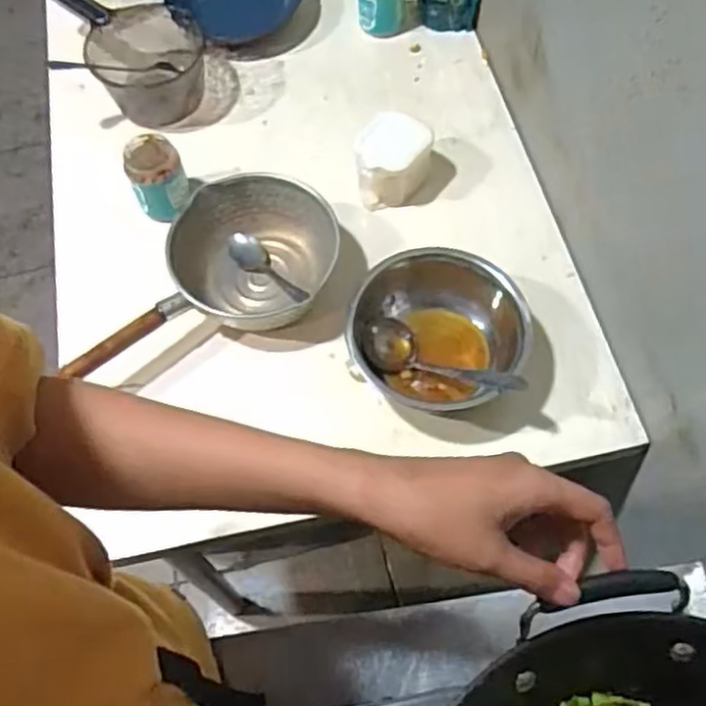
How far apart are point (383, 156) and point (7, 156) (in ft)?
4.84

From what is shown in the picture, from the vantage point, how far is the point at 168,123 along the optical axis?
967 millimetres

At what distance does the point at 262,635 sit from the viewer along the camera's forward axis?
0.66 m

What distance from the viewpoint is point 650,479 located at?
0.74 meters

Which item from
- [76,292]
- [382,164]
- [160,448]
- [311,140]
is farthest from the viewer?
[76,292]

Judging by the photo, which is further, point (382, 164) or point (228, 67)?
point (228, 67)

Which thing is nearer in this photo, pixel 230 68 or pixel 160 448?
pixel 160 448

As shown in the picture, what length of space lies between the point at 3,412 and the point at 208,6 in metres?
0.82

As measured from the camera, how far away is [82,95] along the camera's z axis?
988 mm

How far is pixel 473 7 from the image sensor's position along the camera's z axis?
0.99 m

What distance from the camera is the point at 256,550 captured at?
1435 mm

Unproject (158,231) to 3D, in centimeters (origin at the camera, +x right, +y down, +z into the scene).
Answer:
(-27.5, -17.1, 102.6)

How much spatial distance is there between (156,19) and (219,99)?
0.439ft

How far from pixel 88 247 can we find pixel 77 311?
96mm

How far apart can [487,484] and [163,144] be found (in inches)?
24.59

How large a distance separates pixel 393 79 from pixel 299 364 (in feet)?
1.49

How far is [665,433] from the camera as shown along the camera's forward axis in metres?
0.72

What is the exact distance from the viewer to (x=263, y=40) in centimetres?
101.6

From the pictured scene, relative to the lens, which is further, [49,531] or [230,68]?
[230,68]

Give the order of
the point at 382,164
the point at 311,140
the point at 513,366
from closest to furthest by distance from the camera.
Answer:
the point at 513,366 < the point at 382,164 < the point at 311,140

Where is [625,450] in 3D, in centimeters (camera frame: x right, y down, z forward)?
(28.2, 10.1, 75.1)

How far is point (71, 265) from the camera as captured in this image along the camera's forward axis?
1076 millimetres

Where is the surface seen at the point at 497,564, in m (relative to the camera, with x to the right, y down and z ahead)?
(0.076, 0.111, 0.380)
